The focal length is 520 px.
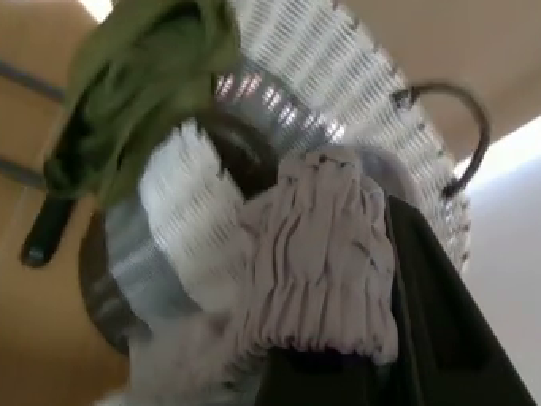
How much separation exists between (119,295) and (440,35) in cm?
71.7

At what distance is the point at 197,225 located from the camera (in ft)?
1.512

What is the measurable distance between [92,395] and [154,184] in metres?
0.417

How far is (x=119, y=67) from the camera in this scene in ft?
1.402

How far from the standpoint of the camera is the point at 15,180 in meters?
0.785

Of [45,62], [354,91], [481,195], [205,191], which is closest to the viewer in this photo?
[205,191]

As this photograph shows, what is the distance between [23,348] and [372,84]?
0.579 m

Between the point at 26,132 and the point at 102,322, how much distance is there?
309 mm

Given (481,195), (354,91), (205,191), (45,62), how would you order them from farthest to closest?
(481,195) → (45,62) → (354,91) → (205,191)

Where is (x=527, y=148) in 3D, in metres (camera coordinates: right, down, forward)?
(0.529, -0.114, 1.009)

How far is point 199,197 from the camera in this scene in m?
0.447

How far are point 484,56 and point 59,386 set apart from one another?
0.904 meters

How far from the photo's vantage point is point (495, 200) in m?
1.042

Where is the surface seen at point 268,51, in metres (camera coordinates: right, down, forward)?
(0.001, -0.193, 0.675)

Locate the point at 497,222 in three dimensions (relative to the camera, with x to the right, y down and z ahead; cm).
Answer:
(47.2, 4.0, 102.0)

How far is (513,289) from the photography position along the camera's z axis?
3.079 ft

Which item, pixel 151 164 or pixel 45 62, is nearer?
pixel 151 164

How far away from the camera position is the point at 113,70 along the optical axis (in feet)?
1.410

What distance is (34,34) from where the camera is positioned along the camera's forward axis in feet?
2.851

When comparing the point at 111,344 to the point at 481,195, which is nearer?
the point at 111,344

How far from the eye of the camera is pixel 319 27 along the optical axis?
0.621 metres

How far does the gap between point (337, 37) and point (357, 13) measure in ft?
1.116

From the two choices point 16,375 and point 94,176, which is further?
point 16,375
